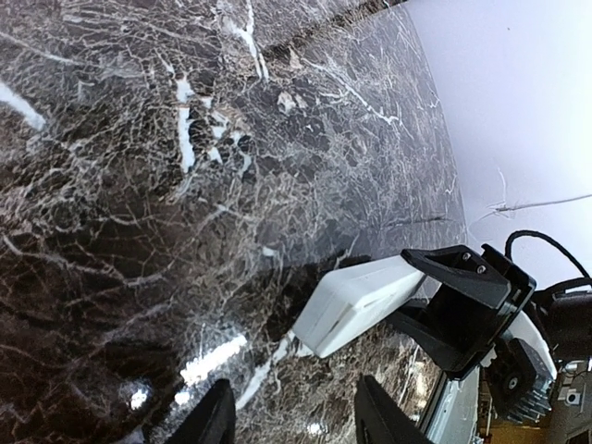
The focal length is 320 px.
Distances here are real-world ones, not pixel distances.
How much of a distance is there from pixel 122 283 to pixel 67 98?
61 mm

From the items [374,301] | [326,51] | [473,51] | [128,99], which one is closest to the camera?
[128,99]

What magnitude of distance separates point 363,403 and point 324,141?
0.150 metres

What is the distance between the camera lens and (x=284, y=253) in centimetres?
14.9

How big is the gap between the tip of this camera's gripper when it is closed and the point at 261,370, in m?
0.039

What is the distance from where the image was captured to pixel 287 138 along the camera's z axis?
161 mm

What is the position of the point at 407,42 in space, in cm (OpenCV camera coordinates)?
(21.1, -32.1, 47.2)

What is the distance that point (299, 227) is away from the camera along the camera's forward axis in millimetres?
160

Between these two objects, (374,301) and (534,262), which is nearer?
(374,301)

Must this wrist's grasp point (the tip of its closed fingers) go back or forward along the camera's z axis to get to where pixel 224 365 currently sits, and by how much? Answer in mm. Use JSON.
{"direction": "forward", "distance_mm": 21}

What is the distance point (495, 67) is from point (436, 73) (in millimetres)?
155

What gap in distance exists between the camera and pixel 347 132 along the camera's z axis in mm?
217

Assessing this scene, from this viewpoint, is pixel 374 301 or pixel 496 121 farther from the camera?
pixel 496 121

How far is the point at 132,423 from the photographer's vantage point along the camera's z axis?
80 mm

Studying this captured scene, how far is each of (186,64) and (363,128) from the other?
163mm

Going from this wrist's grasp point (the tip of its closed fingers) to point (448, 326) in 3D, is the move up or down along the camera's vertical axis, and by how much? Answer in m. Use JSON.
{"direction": "down", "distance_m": 0.027}

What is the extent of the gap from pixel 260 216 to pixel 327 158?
73 millimetres

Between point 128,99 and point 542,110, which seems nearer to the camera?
point 128,99

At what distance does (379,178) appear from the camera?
0.834 feet

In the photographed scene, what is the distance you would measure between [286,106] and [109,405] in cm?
15.8

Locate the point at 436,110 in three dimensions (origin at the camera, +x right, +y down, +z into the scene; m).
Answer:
(0.290, -0.221, 0.550)

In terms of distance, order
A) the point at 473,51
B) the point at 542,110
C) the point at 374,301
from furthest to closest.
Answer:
the point at 473,51 > the point at 542,110 > the point at 374,301

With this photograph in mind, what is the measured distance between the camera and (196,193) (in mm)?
114

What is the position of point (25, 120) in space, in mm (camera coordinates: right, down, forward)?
(-76, -30, 66)

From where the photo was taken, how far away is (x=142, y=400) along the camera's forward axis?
0.279ft

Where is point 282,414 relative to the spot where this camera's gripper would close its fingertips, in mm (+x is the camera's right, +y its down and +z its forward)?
(-5, 37, 41)

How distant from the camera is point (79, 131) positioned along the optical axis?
8.0cm
